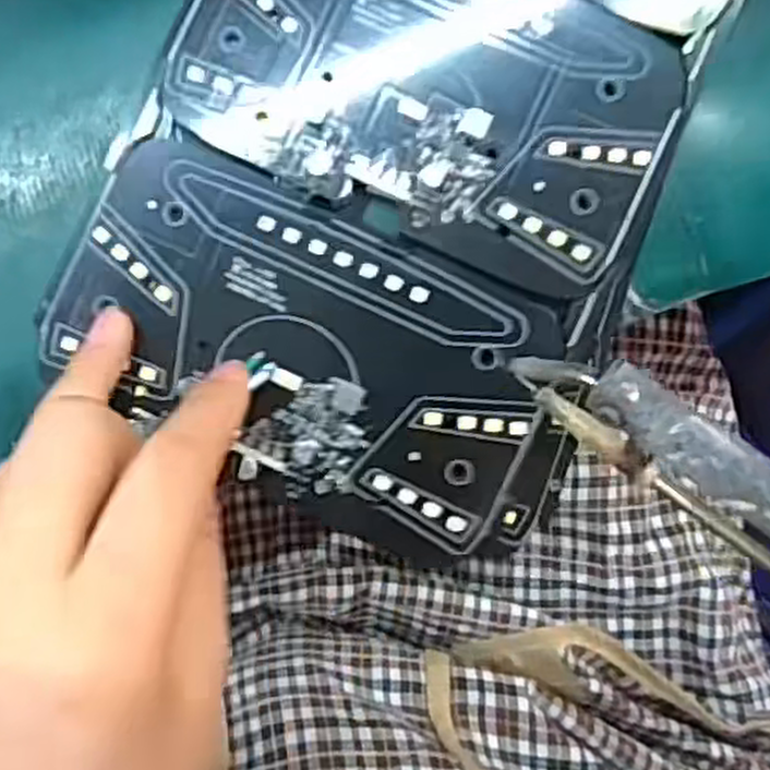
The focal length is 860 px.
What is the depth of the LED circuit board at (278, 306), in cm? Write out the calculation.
Edges: (75, 242), (562, 472)
True size ≈ 14.7 cm
Size in the image = √((562 - 75)² + (472 - 242)²) = 539 px
Distance from the camera = focal length × true size / size in the image = 860 × 14.7 / 539 = 23.5 cm
